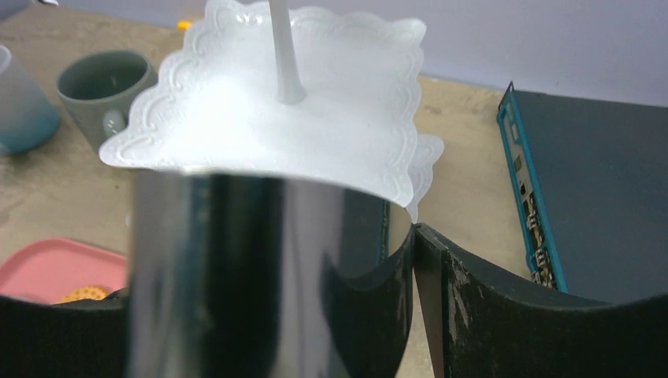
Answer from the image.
1. How far to the left or right of where the gripper is pointing is the grey mug? Use inches. Round it.
Left: 10 inches
2. How much reach is still needed along the approach axis to get level with the grey mug? Use inches. Round it.
Approximately 10 inches
